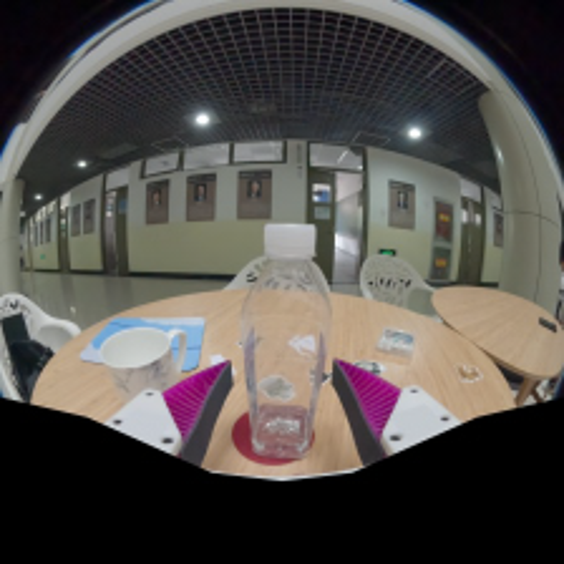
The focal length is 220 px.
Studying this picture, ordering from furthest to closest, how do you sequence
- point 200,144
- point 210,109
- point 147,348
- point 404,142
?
point 200,144 > point 404,142 > point 210,109 > point 147,348

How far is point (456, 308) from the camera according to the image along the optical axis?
0.555m

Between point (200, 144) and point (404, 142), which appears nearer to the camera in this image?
point (404, 142)

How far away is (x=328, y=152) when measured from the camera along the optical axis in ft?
11.265

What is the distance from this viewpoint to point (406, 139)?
8.125 feet

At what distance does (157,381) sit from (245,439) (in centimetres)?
11.0

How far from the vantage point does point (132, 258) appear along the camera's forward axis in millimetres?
4133

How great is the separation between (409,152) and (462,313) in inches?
150.44

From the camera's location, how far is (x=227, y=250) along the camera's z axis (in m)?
3.952

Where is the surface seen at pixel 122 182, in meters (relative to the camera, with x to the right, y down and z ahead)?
(-3.737, -2.297, 3.682)

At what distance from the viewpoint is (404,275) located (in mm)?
1443

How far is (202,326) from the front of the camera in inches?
18.04

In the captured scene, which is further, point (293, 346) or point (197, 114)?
point (197, 114)

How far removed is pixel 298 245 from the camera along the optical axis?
5.92 inches

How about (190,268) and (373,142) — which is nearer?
(373,142)

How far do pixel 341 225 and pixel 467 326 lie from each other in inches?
142.10

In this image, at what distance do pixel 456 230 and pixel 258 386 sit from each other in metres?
5.067

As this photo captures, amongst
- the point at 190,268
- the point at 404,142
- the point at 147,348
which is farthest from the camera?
the point at 190,268

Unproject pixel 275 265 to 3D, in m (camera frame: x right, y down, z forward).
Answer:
(-0.005, -0.012, 0.169)

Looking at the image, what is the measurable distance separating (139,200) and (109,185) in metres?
1.332

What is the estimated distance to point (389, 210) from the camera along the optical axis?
3495 millimetres

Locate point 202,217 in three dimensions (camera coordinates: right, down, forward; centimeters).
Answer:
(-149.3, -118.5, 382.4)

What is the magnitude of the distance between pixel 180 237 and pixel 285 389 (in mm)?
4392
